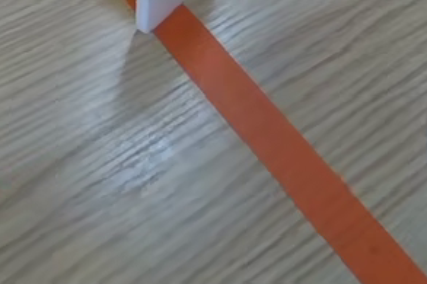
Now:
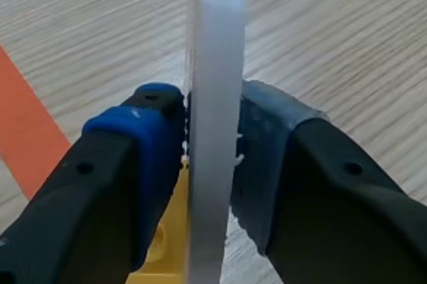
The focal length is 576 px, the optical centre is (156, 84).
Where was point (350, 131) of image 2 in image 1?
out of view
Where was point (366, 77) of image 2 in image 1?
out of view
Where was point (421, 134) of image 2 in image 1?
out of view
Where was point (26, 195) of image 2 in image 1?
out of view
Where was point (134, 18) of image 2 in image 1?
out of view
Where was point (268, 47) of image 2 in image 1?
out of view
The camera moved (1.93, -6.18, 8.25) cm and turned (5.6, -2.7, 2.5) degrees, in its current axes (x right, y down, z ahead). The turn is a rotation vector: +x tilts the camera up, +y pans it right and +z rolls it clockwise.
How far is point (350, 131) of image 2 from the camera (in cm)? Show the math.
Match in image 1: out of view, so can't triangulate
Estimated depth ≈ 18.6 cm
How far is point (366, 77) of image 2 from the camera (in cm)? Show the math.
Match in image 1: out of view, so can't triangulate
Estimated depth ≈ 20.1 cm
